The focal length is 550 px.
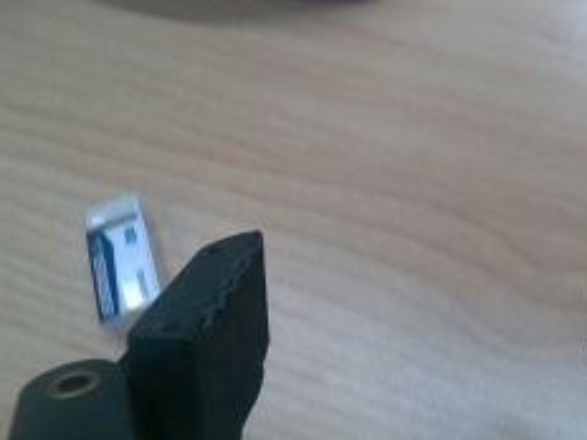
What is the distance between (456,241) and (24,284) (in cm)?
13.6

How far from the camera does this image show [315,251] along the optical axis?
0.173 meters

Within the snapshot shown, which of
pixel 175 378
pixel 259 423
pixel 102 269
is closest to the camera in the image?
pixel 175 378

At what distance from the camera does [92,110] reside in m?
0.231

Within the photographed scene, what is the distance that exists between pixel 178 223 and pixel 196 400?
125mm

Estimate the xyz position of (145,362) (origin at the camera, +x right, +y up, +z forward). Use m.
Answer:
(-0.017, -0.017, 0.069)

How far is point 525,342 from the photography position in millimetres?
143

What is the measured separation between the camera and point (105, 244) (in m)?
0.176

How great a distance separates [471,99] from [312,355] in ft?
0.369

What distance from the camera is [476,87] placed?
0.202m

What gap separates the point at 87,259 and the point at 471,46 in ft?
0.532

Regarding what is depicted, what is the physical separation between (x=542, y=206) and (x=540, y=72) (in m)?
0.065

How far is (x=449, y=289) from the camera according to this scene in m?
0.157

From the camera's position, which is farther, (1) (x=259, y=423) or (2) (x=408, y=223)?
(2) (x=408, y=223)

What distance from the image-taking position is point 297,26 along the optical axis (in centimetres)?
24.1

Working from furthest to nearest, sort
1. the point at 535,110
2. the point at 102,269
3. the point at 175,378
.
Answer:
1. the point at 535,110
2. the point at 102,269
3. the point at 175,378

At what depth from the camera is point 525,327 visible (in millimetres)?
145

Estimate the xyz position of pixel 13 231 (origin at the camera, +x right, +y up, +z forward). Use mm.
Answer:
(-92, -4, 201)

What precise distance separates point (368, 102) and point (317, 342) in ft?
0.317

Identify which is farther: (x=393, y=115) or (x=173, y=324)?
(x=393, y=115)

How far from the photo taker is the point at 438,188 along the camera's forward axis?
0.178m

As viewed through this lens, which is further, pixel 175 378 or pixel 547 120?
pixel 547 120

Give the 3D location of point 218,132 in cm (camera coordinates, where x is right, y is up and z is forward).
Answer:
(-2.6, 3.2, 21.2)
